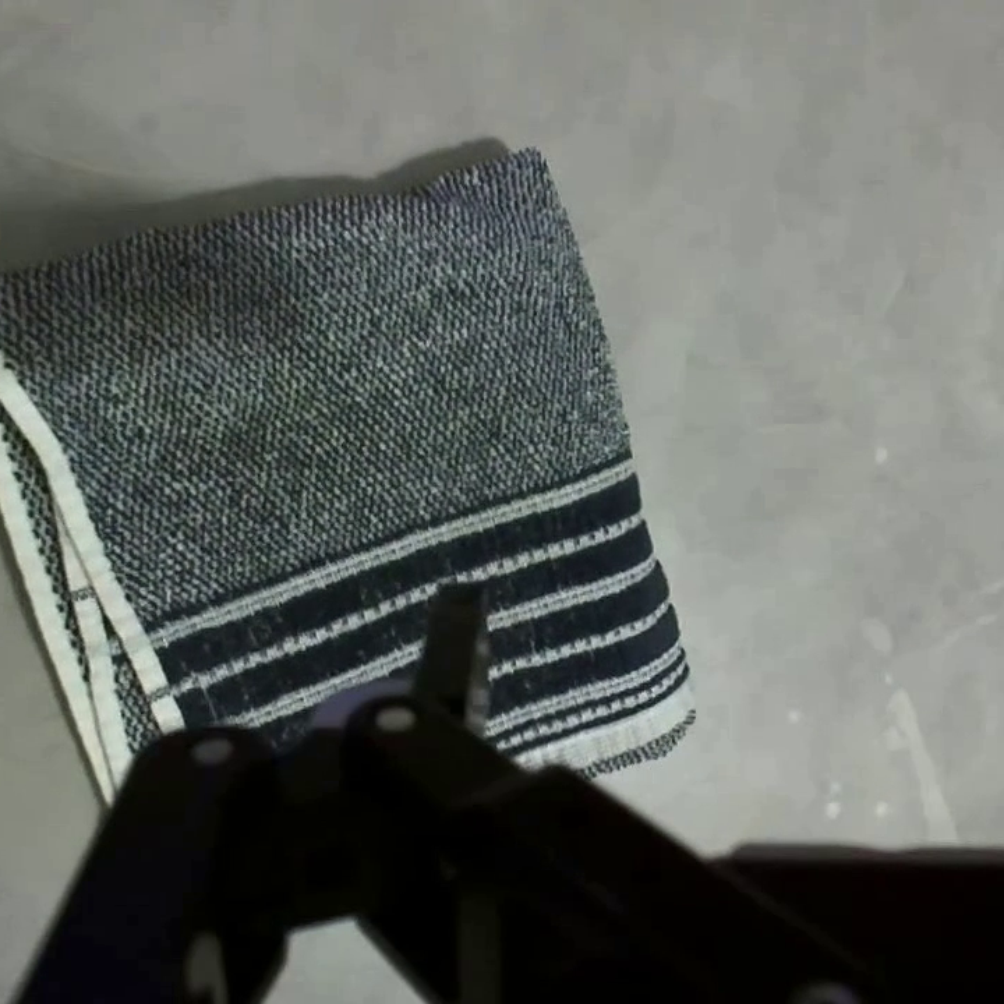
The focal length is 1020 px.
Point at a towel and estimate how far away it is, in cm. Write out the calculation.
Pixel: (296, 399)
Edge pixels: (24, 589), (627, 438)
Apparent span = sqrt((627 - 24)**2 + (589 - 438)**2) = 622 px
True span ~ 22.5 cm
Depth = focal length * true span / apparent span = 1020 * 22.5 / 622 = 36.9 cm
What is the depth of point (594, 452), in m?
0.408
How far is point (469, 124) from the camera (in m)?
0.392
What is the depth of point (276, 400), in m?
0.361
